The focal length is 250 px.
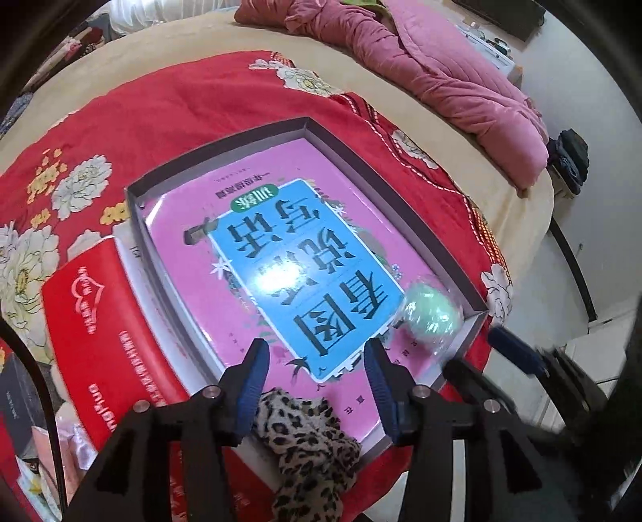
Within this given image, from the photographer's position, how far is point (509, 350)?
13.7 cm

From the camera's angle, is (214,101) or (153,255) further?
(214,101)

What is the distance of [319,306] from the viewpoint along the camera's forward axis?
20.1 centimetres

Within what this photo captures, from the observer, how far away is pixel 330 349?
0.190 m

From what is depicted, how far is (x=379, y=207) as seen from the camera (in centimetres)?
25.6

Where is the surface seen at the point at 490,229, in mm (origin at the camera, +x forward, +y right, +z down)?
(306, 264, -79)

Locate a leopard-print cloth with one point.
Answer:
(313,442)

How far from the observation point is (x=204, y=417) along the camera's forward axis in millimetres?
64

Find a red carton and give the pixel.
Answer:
(92, 321)

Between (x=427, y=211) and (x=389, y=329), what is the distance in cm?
15.3

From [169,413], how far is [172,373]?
0.104 feet

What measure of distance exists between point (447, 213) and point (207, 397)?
1.069 feet

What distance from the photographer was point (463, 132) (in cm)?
42.6

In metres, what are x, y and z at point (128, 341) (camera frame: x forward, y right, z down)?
(0.089, -0.091, 0.029)

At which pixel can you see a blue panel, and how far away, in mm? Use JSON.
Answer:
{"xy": [305, 273], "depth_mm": 209}

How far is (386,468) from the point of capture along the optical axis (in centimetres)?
16.2

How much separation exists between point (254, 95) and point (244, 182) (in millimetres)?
179

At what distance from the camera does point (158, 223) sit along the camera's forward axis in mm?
191

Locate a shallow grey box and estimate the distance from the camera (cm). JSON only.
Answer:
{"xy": [305, 123], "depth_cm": 26.2}

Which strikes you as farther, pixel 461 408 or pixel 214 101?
pixel 214 101

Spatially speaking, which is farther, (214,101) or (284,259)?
(214,101)
